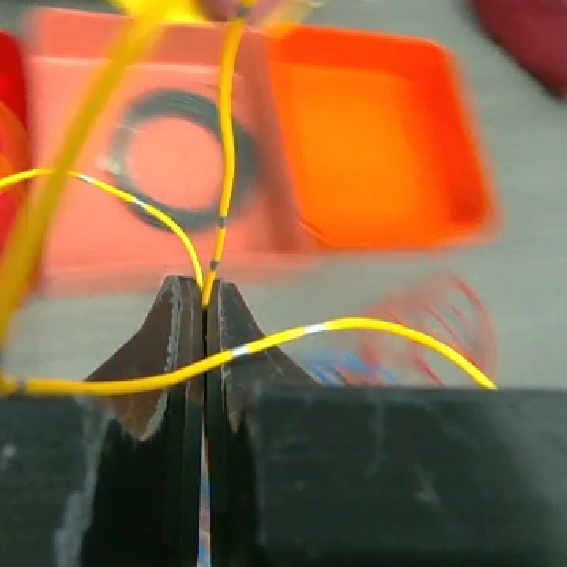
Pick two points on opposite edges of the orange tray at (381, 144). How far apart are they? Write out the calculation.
Actual size ~ 19.1 cm
Edges: (360, 31), (405, 248)
Size in the image = sqrt((405 - 360)**2 + (248 - 31)**2) = 222 px
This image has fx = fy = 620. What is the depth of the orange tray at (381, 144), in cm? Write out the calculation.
Distance = focal length * actual size / size in the image = 620 * 19.1 / 222 = 53.3 cm
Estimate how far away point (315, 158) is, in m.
0.536
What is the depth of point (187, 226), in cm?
46.5
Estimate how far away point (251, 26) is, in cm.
49.8
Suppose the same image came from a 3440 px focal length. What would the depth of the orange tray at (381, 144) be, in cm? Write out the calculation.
Distance = focal length * actual size / size in the image = 3440 * 19.1 / 222 = 296.0 cm
